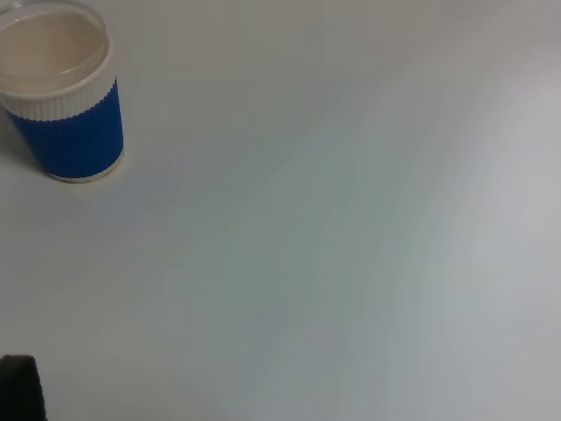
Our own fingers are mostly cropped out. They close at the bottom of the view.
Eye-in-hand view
- Lining up with the ridged blue-banded cup — what's the left/right and up/down move for the gripper? [cm] Tell me briefly.
- About 15.6 cm to the left and 3.6 cm up.
- What is the forward (approach-axis) distance from the jaw tips to the ridged blue-banded cup? [cm] Tell me briefly.
- About 30.1 cm, forward only.
